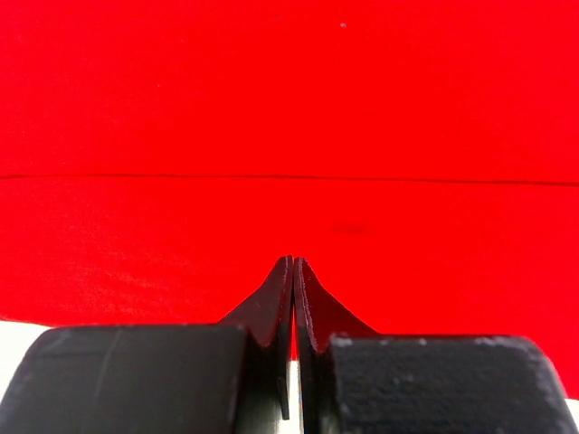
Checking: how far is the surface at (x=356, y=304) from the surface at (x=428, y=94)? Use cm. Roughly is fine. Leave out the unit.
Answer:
11
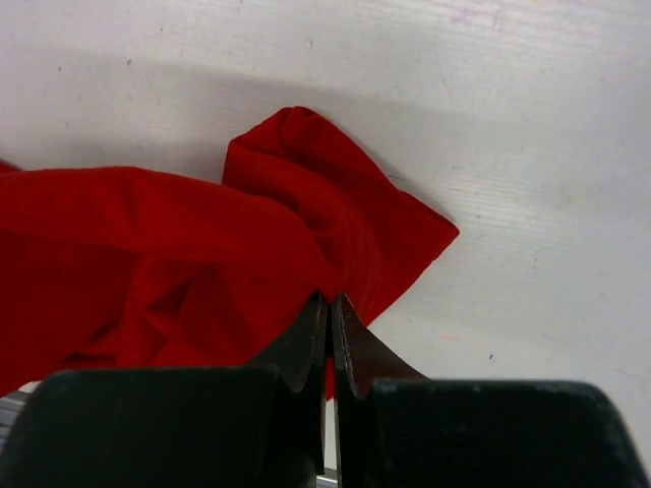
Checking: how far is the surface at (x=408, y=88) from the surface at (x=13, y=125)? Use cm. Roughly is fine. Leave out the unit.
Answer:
24
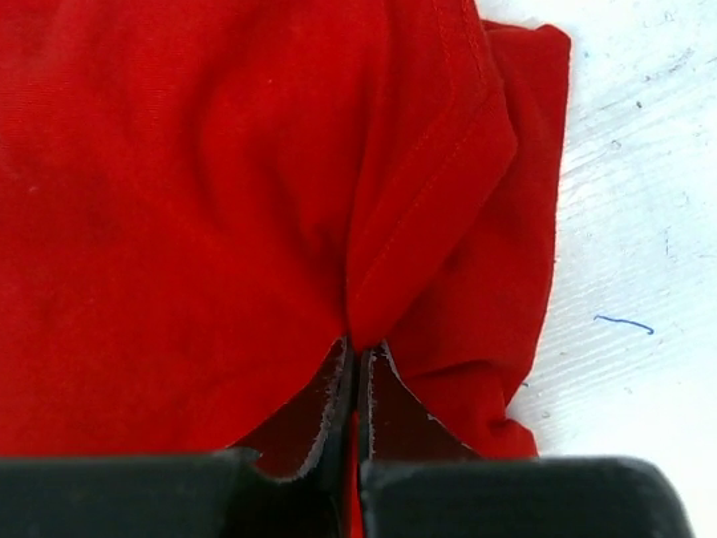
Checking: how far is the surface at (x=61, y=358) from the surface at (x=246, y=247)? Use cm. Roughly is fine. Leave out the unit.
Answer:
8
